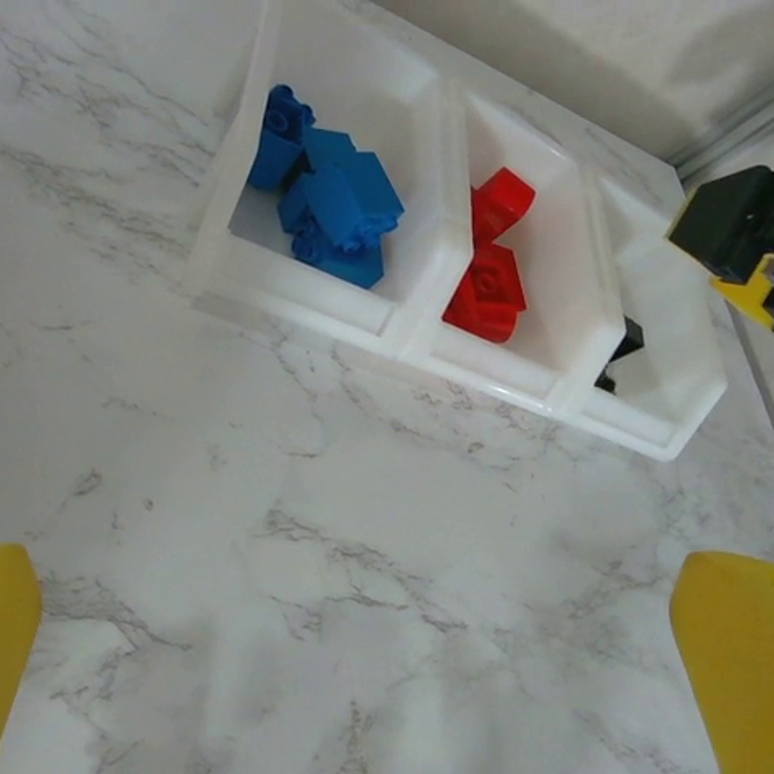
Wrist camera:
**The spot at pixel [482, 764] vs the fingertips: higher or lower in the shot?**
The spot at pixel [482, 764] is lower in the shot.

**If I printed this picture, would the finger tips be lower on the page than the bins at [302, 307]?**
Yes.

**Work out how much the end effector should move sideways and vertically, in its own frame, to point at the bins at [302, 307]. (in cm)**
It's 2.7 cm left and 4.8 cm down in the gripper's frame.

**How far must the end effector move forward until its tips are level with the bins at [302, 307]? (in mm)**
223 mm.

